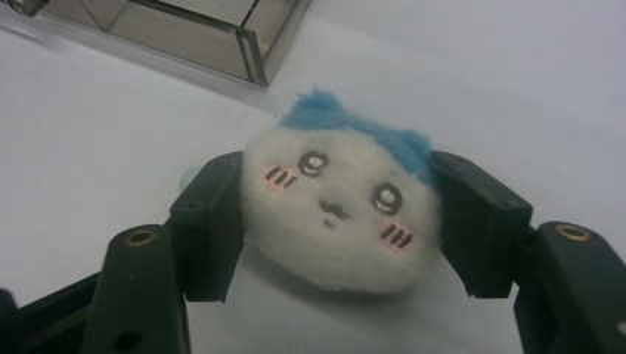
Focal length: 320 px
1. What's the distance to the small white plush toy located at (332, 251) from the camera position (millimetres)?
From the lens, the small white plush toy located at (332, 251) is about 70 millimetres away.
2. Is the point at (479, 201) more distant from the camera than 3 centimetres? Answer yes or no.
Yes.
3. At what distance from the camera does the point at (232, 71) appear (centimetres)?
The depth of the point at (232, 71) is 12.9 centimetres.
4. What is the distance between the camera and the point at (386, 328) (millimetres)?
The distance from the camera to the point at (386, 328) is 100 millimetres.
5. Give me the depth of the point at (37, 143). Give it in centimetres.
Relative to the camera, the point at (37, 143) sits at a depth of 12.3 centimetres.
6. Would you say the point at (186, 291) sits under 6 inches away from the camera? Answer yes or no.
Yes.
